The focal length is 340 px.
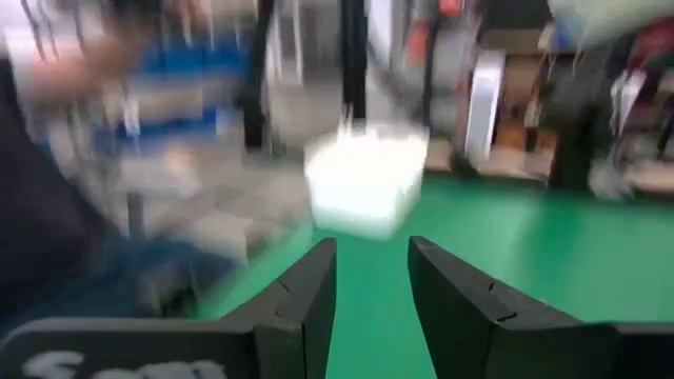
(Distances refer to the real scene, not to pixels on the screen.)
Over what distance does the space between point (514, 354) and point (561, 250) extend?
365 mm

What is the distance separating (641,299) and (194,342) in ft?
1.26

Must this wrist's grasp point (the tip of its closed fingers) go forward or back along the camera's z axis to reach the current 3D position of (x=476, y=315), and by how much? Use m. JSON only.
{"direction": "back", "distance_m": 0.045}

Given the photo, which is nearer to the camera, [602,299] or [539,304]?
[539,304]

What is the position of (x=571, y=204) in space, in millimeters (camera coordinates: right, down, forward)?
(298, 18, 435)

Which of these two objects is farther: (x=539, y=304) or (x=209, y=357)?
(x=539, y=304)

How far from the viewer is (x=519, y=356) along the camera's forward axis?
5.2 centimetres

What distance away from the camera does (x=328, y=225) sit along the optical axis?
16.22 inches

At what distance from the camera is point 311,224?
41.5 centimetres

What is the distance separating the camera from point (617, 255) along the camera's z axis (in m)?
0.34

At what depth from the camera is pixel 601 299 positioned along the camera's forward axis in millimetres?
293

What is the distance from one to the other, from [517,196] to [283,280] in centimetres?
46.0

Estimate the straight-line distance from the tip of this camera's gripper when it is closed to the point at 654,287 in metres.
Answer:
0.34

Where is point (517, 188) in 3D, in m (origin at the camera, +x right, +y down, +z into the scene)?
(0.251, -0.002, 0.479)

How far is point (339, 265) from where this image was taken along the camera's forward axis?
0.34 metres

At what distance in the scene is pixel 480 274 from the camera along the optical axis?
0.258 feet

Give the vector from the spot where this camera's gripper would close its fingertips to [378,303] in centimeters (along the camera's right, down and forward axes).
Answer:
(2.4, 8.0, 18.9)

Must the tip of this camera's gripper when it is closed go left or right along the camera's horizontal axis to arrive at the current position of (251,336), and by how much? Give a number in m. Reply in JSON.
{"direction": "left", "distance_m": 0.020}

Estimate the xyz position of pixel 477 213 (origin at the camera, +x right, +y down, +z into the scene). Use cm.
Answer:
(17.2, 2.8, 42.5)

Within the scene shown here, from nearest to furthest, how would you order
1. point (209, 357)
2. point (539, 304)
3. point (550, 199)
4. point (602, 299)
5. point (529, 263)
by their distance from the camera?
1. point (209, 357)
2. point (539, 304)
3. point (602, 299)
4. point (529, 263)
5. point (550, 199)

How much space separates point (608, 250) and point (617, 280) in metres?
0.05

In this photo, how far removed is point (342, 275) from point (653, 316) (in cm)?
25.8

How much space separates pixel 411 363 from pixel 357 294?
79mm

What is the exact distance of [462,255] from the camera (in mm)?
352

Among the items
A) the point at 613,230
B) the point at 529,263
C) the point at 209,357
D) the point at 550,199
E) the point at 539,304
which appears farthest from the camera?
the point at 550,199

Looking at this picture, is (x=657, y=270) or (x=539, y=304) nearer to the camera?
(x=539, y=304)

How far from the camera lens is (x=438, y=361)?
0.273ft
